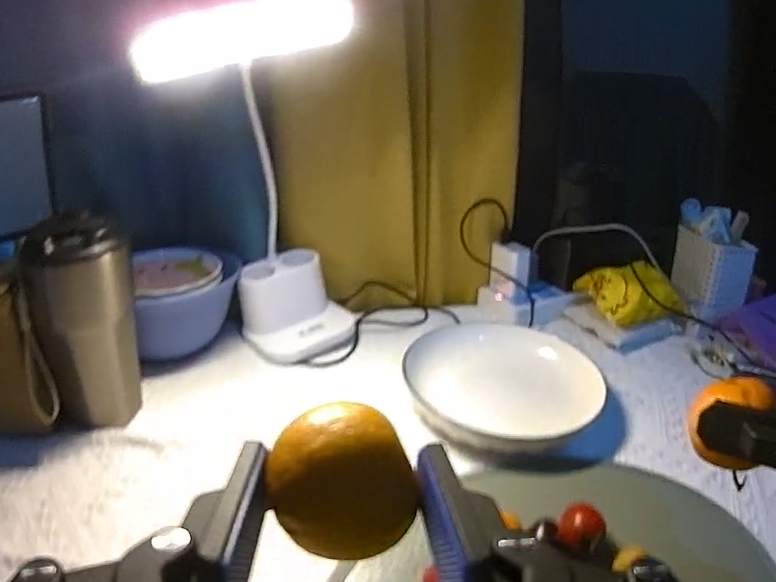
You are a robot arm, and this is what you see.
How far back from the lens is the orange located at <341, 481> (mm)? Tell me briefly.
It's about 99 mm away.
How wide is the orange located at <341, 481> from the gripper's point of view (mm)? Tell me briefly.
Looks like 34 mm.
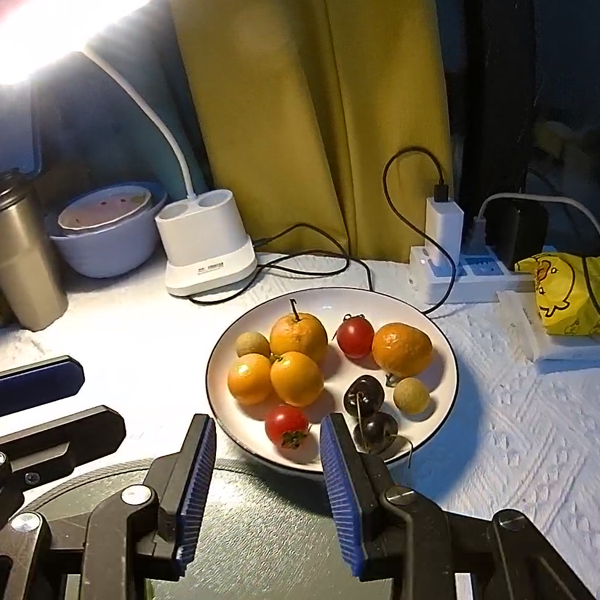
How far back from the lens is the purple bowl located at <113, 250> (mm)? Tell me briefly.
It's about 391 mm away.
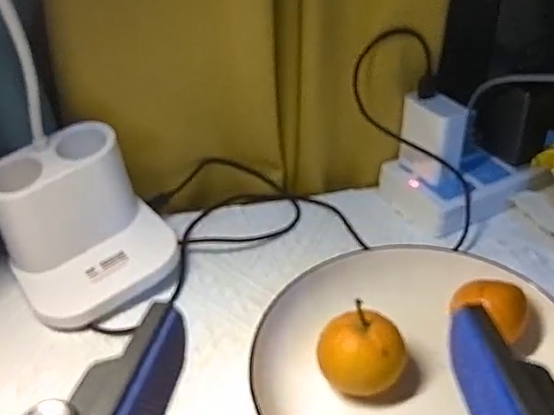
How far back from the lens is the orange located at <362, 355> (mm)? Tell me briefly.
It's about 229 mm away.
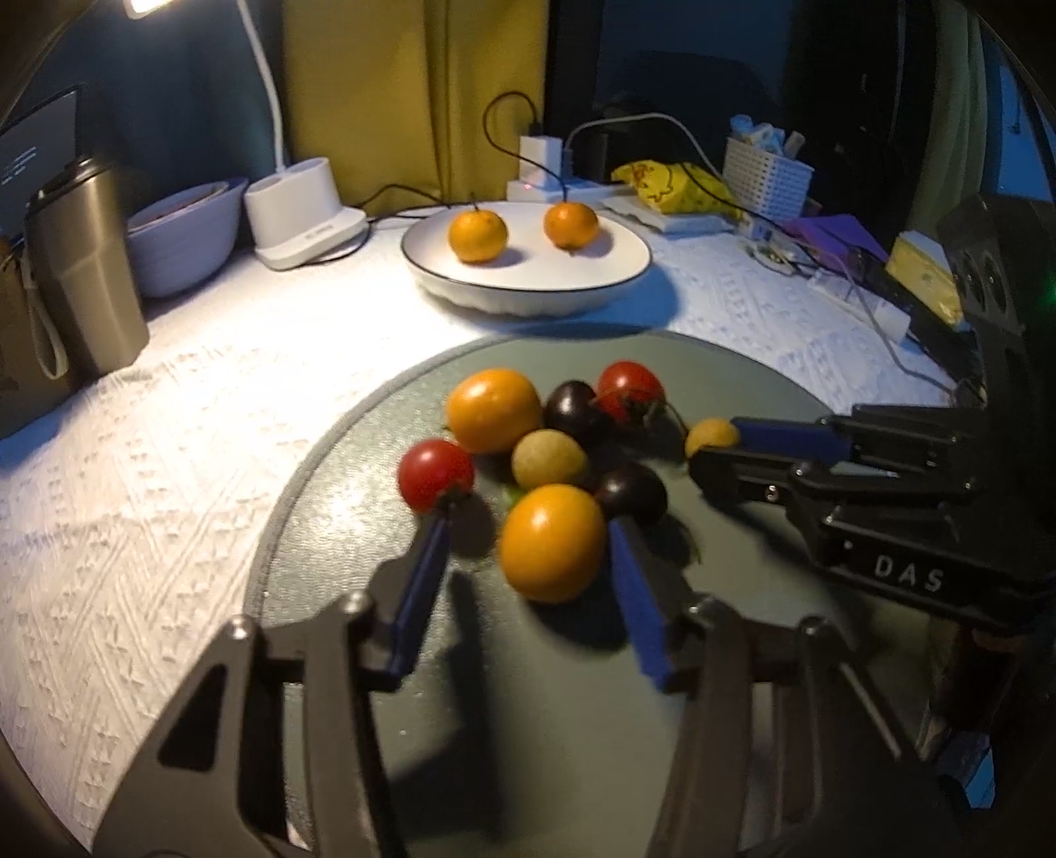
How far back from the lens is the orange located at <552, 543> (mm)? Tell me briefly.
It's about 108 mm away.
